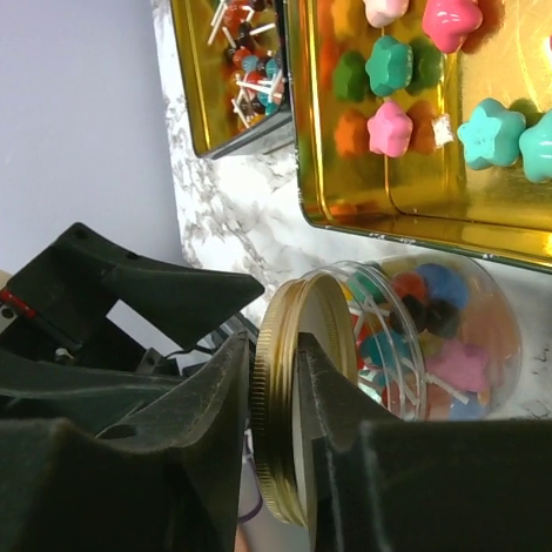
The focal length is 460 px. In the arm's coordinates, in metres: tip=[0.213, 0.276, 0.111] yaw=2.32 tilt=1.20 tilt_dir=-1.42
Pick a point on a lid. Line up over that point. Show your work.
Lid: pixel (308, 304)
Going straight down, the gripper lands at: (417, 314)
Error right in the image ≈ -0.005 m
Error up in the image ≈ 0.010 m
Image right, in the arm's axes = (cos(yaw), sin(yaw)) = (cos(2.32), sin(2.32)) = (-0.681, 0.732)
Image up, in the arm's axes = (-sin(yaw), cos(yaw)) = (-0.732, -0.681)
Move = error right × image right + error up × image up = -0.005 × (-0.681, 0.732) + 0.010 × (-0.732, -0.681) = (-0.004, -0.010) m
Target = tip + move = (0.213, 0.276) + (-0.004, -0.010) = (0.209, 0.266) m
Length of the move = √((-0.004)² + (-0.010)²) = 0.011 m
Already lined up (within 0.02 m)? 0.011 < 0.02, so yes
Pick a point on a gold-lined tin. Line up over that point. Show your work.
Gold-lined tin: pixel (423, 199)
Going straight down, the gripper lands at: (417, 314)
Error right in the image ≈ -0.040 m
Error up in the image ≈ 0.036 m
Image right, in the arm's axes = (cos(yaw), sin(yaw)) = (cos(2.32), sin(2.32)) = (-0.681, 0.732)
Image up, in the arm's axes = (-sin(yaw), cos(yaw)) = (-0.732, -0.681)
Move = error right × image right + error up × image up = -0.040 × (-0.681, 0.732) + 0.036 × (-0.732, -0.681) = (0.001, -0.054) m
Target = tip + move = (0.213, 0.276) + (0.001, -0.054) = (0.214, 0.222) m
Length of the move = √(0.001² + (-0.054)²) = 0.054 m
Already lined up (within 0.02 m)? 0.054 ≥ 0.02, so no
